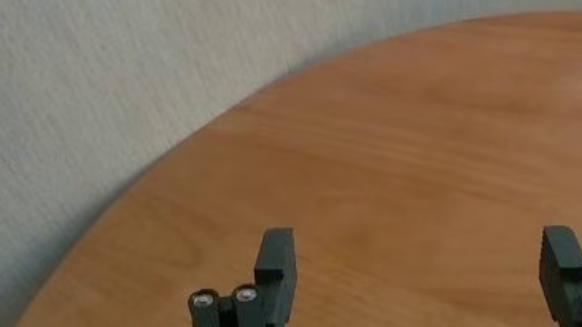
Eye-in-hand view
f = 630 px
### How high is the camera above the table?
11.1 inches

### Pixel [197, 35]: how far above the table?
2.9 inches

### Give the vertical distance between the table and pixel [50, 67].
4.3 inches

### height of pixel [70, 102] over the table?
3.1 inches

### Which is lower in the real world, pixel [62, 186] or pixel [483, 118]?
pixel [483, 118]

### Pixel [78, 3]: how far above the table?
5.5 inches

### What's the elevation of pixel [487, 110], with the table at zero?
0.0 inches

